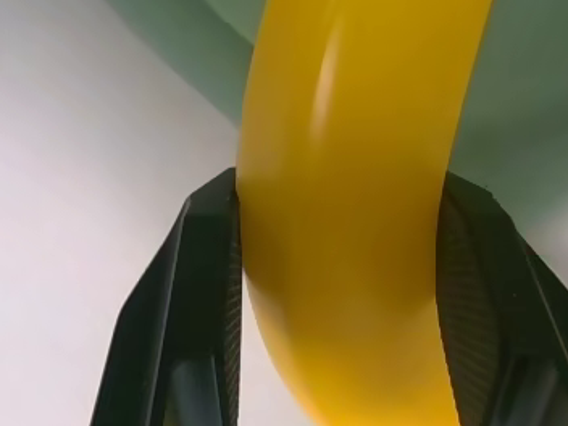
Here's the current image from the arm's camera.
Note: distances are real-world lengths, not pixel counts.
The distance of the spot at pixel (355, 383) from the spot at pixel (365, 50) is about 6.6 cm.
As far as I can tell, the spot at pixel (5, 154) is 16.6 cm from the camera.
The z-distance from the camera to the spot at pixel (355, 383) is 12.8 cm.
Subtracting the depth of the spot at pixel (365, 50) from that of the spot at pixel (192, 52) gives 5.8 cm.
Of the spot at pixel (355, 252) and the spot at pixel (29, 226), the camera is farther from the spot at pixel (29, 226).
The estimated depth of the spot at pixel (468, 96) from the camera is 16.4 cm.
